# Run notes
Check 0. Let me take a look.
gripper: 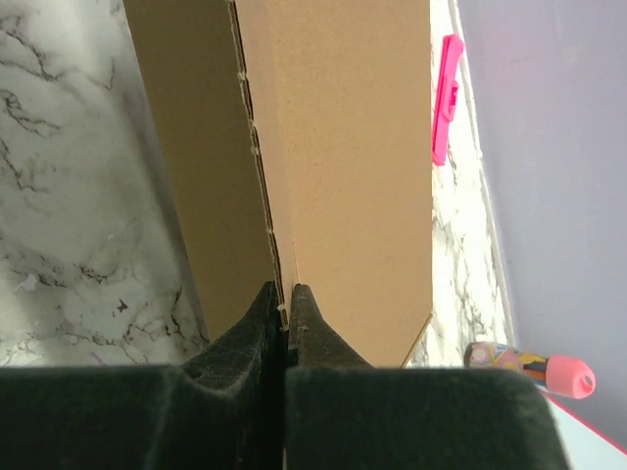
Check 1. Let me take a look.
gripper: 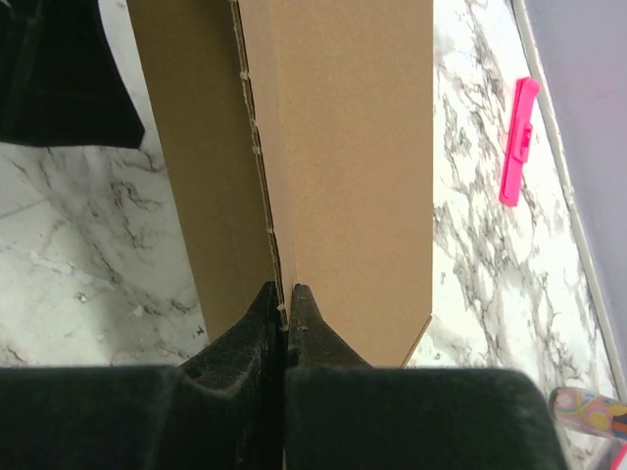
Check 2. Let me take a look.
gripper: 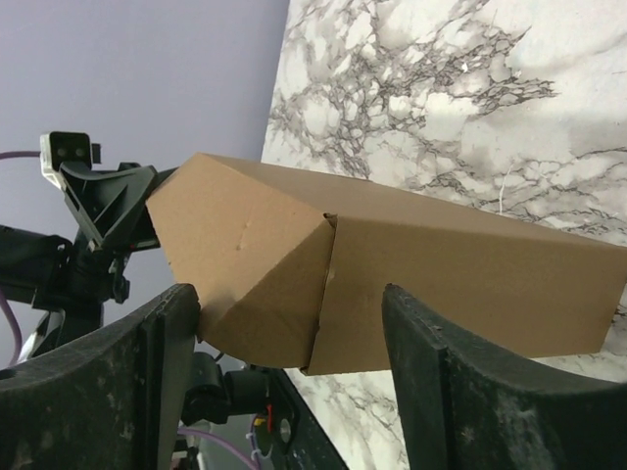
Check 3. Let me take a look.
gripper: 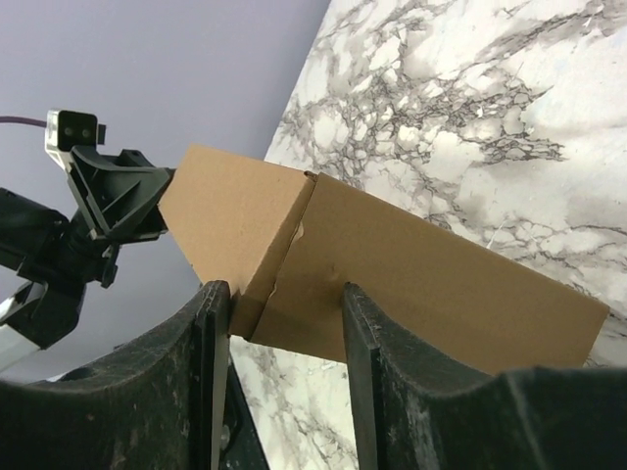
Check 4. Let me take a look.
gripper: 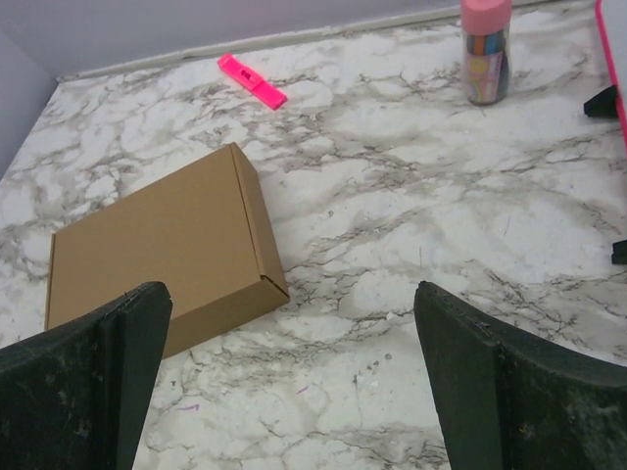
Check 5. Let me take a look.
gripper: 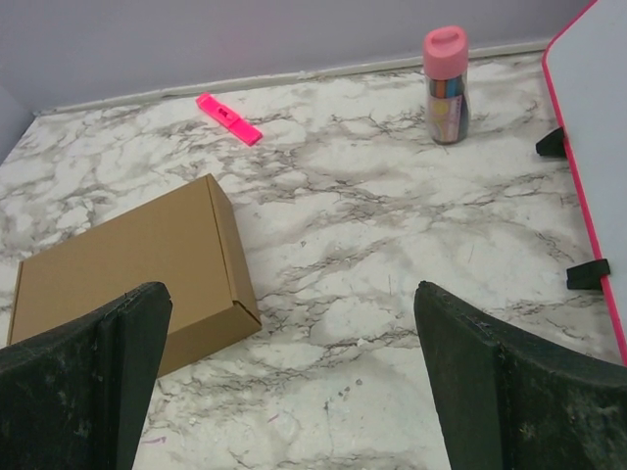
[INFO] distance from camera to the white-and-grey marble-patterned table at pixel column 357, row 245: 457 mm
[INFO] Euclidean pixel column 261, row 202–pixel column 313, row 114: 158 mm
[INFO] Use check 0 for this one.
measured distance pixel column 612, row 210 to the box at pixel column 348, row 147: 480 mm
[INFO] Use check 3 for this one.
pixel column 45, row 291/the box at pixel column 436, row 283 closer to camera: the box at pixel column 436, row 283
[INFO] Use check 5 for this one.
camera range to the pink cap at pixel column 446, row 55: 401 mm
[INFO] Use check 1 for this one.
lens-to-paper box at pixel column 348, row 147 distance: 210 mm
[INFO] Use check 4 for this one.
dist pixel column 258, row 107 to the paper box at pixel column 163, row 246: 254 mm
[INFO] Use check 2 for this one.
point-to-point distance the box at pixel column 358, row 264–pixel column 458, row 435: 75 mm
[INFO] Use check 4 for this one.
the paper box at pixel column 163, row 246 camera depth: 444 mm
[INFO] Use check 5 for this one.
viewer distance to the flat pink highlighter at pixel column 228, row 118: 629 mm
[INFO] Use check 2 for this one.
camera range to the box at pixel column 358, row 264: 144 mm
